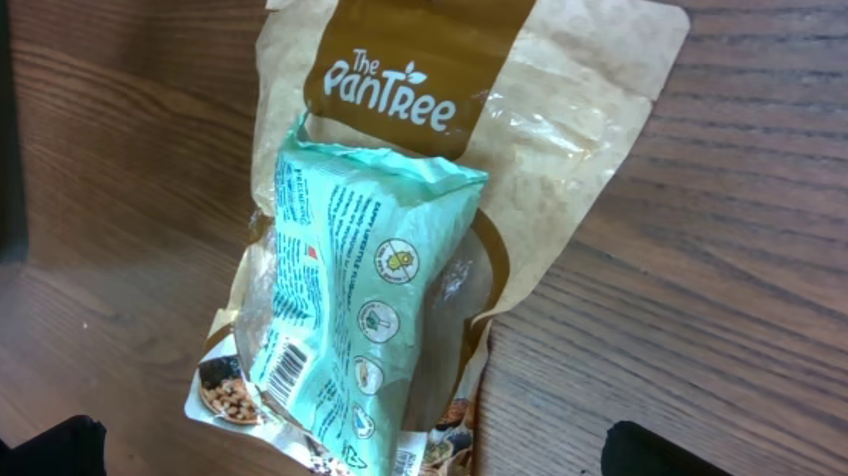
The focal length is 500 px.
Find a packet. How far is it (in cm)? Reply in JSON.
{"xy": [504, 81], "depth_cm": 15.1}
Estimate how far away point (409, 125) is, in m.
0.162
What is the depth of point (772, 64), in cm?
13.6
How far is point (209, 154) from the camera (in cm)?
25.8
